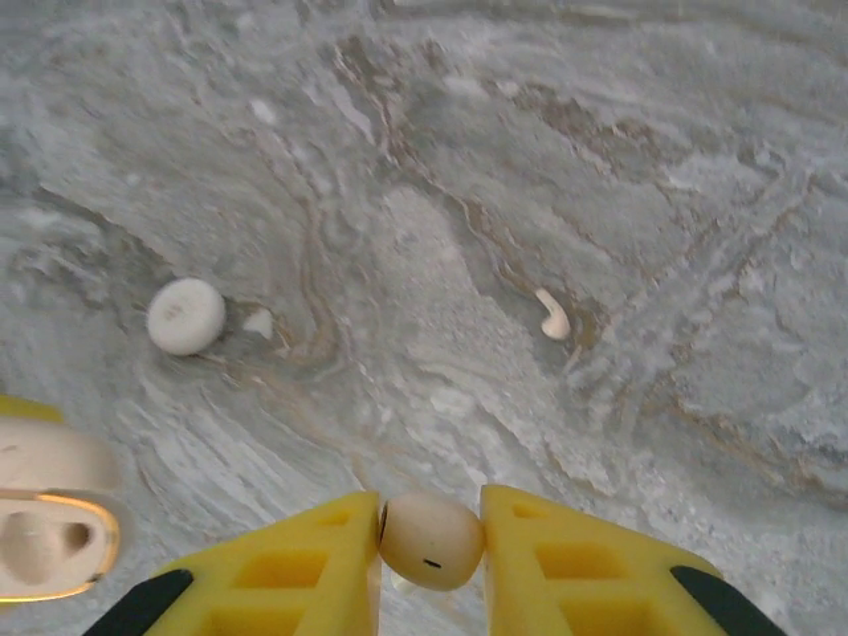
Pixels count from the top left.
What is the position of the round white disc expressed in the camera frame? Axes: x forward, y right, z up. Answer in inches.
(12.4, -5.8, 0.0)
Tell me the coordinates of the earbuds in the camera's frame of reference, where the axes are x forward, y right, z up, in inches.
(3.4, 0.0, -1.5)
